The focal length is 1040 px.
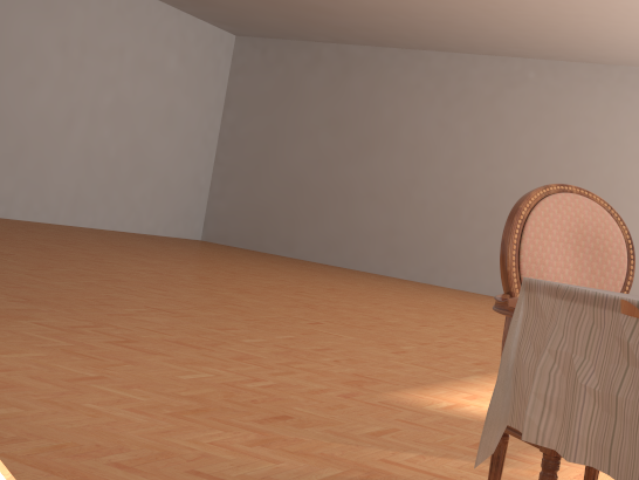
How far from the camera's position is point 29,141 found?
15317mm

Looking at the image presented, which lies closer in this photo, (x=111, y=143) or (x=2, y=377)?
(x=2, y=377)

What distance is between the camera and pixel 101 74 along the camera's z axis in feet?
54.2

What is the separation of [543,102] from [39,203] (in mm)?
8291

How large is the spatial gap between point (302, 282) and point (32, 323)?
23.5 ft

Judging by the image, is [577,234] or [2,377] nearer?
[577,234]

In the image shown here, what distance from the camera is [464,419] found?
4.43m

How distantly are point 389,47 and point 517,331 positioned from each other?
16.7 metres

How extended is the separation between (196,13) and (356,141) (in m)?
3.64

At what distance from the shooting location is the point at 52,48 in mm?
15414

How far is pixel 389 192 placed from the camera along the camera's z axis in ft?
60.0

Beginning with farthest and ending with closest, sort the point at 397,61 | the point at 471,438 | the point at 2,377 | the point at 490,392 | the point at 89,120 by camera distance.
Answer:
the point at 397,61
the point at 89,120
the point at 490,392
the point at 471,438
the point at 2,377

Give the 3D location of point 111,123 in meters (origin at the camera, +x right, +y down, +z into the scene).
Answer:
(-3.42, -1.92, 16.96)

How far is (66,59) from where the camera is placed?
15730 mm

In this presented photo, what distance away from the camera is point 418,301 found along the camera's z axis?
40.4 feet

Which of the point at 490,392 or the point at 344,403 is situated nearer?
the point at 344,403

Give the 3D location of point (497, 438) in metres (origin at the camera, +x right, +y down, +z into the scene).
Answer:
(0.36, 0.40, 2.13)

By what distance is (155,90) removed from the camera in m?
17.9

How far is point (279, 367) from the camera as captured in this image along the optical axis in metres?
5.01

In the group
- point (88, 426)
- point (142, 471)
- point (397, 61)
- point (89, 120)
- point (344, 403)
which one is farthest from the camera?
point (397, 61)

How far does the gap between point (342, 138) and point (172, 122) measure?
3.07m

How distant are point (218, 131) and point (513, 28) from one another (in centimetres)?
672

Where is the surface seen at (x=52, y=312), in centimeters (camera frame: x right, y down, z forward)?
(-144, 39, 556)
